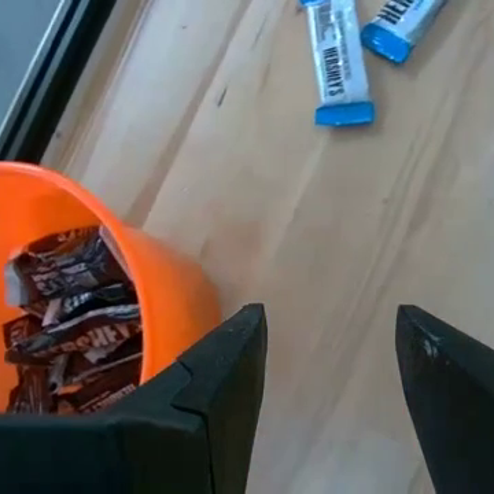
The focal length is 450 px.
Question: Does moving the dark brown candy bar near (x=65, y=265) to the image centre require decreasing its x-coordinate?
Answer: no

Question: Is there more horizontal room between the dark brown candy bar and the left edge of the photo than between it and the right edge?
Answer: no

